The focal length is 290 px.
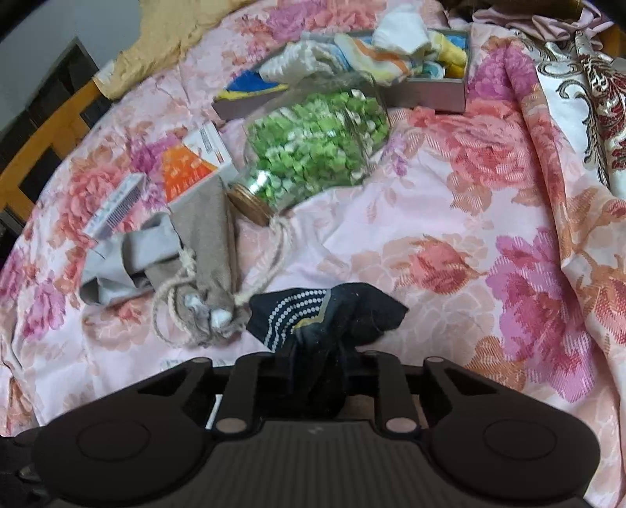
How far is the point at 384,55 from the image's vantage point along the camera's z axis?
227 mm

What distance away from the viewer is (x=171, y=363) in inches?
7.96

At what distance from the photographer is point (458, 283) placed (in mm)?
163

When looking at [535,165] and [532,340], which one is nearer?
[532,340]

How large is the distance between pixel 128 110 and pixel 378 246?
0.578 m

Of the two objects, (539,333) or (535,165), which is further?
(535,165)

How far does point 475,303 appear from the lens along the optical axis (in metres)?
0.151

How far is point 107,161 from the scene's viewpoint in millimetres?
370

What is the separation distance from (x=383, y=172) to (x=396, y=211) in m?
0.040

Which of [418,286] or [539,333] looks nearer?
[539,333]

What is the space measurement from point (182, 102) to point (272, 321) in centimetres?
52.2

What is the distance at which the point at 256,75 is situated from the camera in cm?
42.4

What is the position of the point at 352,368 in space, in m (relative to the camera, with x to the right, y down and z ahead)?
(0.012, 0.034, 0.097)

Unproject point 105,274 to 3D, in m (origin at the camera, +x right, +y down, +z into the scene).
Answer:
(-0.184, 0.003, 0.204)

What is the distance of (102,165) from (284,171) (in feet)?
1.192

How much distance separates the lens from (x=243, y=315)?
19.0 cm

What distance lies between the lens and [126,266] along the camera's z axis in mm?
215

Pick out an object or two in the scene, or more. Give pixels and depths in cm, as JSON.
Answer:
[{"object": "beige drawstring bag", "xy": [211, 250], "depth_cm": 20.4}, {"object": "pink flowered bedspread", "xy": [411, 219], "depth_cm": 19.8}]
